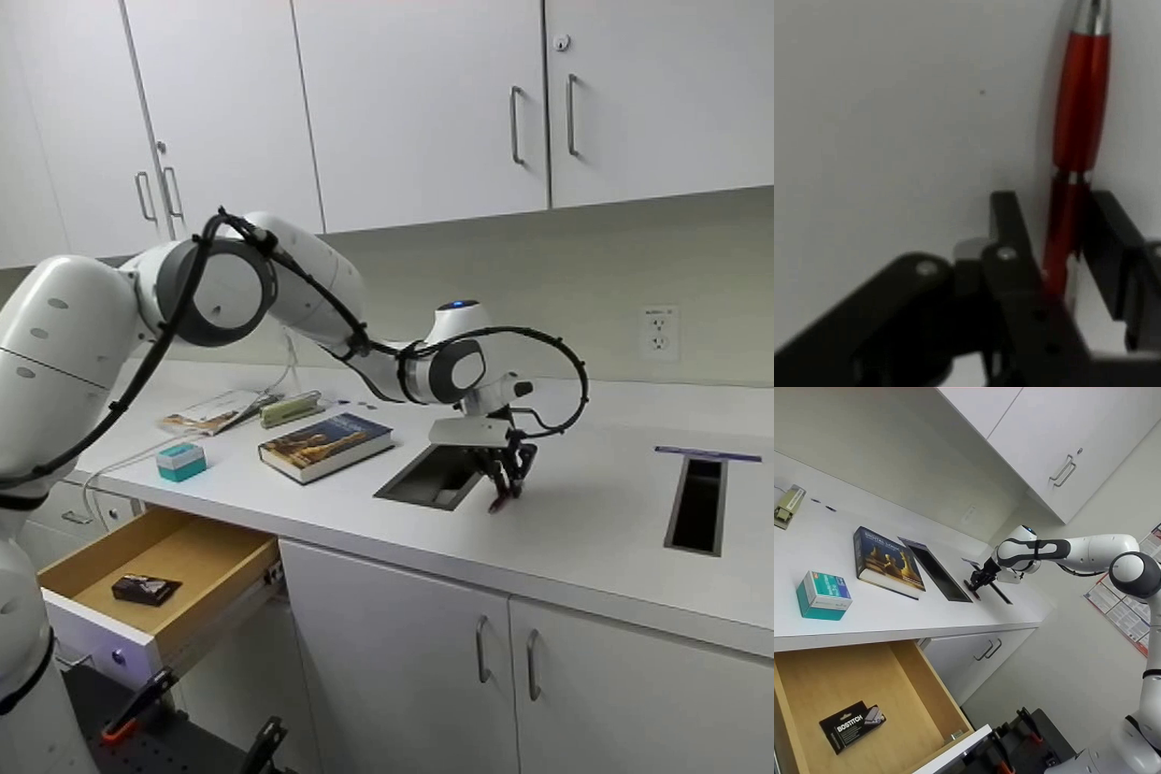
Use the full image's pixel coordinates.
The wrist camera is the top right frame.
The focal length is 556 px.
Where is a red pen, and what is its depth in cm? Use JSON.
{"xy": [1082, 98], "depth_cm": 14.8}
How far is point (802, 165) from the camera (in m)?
0.178
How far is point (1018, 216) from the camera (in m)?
0.150
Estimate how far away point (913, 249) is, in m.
0.188
